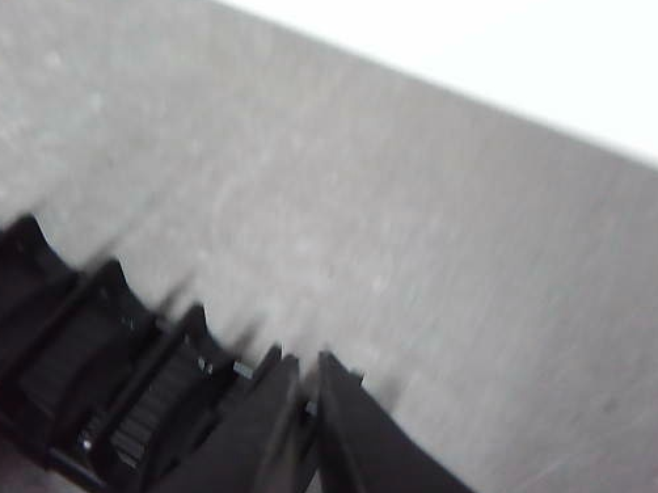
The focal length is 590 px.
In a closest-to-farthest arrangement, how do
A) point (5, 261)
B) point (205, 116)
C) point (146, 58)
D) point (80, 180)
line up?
point (5, 261), point (80, 180), point (205, 116), point (146, 58)

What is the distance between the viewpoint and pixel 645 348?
47.5 cm

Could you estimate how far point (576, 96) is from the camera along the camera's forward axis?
605 mm

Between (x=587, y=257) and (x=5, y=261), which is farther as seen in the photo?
(x=587, y=257)

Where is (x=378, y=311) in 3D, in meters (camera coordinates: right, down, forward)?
(0.039, 0.051, 0.469)

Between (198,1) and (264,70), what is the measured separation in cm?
15.4

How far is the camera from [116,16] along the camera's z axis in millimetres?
679

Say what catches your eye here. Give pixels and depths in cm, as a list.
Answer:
- rack [49, 340]: 34.9 cm

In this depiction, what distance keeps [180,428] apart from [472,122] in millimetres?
432

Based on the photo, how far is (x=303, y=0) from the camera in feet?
2.246

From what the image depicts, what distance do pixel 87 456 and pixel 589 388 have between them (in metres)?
0.346

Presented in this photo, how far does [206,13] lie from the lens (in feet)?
2.309

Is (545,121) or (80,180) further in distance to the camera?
(545,121)

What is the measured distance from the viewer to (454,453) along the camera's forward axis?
40.6 cm

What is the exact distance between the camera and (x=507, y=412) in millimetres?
428

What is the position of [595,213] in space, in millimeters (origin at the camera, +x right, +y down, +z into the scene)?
(249, -32, 564)

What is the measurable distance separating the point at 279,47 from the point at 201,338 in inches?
16.22

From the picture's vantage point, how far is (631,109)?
0.589m
